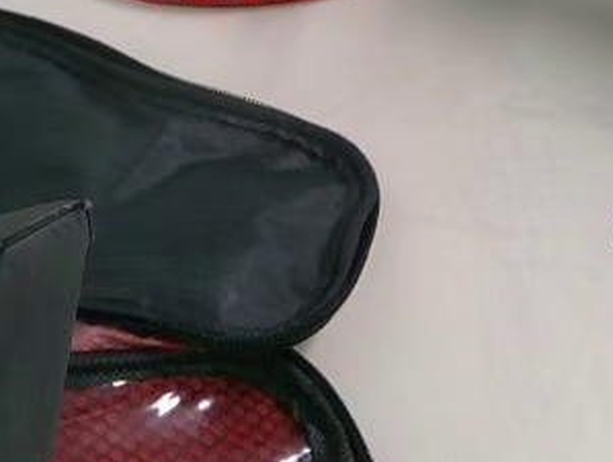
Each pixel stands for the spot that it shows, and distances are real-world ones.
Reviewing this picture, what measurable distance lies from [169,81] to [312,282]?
0.12 metres

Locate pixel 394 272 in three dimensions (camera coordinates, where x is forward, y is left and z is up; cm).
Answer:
(26.8, -2.8, -1.3)

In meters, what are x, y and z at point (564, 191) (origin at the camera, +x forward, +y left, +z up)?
(0.299, -0.094, 0.014)

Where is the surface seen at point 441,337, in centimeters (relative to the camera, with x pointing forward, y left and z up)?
(25.1, -4.1, -3.2)

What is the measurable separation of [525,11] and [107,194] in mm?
227

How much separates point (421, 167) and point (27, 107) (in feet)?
0.50

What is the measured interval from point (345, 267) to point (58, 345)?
6.15 inches

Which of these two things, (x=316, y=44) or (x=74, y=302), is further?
(x=316, y=44)

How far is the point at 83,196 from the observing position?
0.28 metres

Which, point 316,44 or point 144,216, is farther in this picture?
point 316,44

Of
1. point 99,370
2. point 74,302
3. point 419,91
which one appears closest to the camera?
point 74,302

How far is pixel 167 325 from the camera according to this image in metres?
0.22

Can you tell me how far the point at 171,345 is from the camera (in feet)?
0.73

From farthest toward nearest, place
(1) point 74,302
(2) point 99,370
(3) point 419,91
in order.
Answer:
(3) point 419,91 > (2) point 99,370 > (1) point 74,302

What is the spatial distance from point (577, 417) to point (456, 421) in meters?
0.03

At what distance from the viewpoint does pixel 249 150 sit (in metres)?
0.29

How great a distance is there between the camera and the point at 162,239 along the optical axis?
0.26m

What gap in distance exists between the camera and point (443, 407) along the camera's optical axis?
234mm

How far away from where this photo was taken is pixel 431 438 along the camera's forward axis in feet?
0.75

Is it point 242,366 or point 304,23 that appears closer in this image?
point 242,366

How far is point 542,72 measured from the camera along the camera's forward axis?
352 millimetres

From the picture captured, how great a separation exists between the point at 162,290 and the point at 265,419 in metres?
0.05

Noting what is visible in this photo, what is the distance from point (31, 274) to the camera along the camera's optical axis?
0.267 ft
